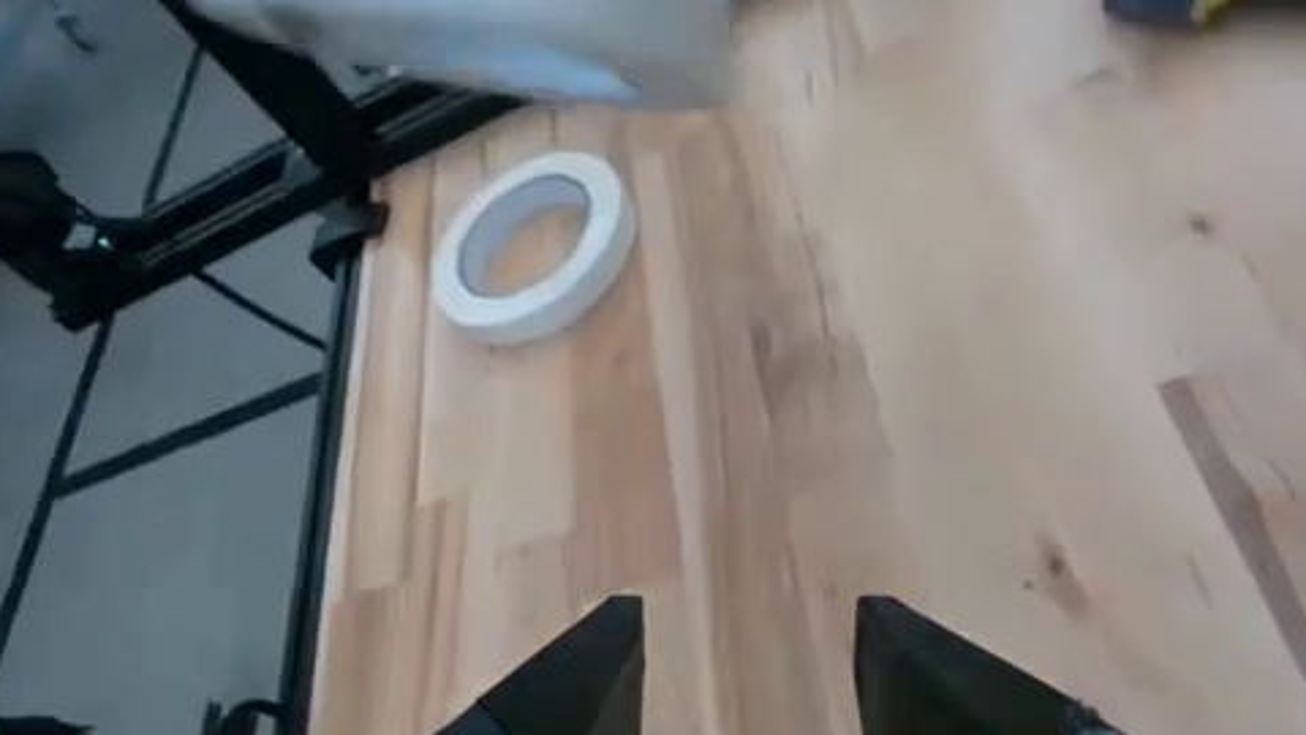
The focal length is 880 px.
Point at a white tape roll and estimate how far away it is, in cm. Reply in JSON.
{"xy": [564, 178], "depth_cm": 47.0}
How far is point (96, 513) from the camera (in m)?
2.091
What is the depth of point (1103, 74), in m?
0.367
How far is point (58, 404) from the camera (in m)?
2.424
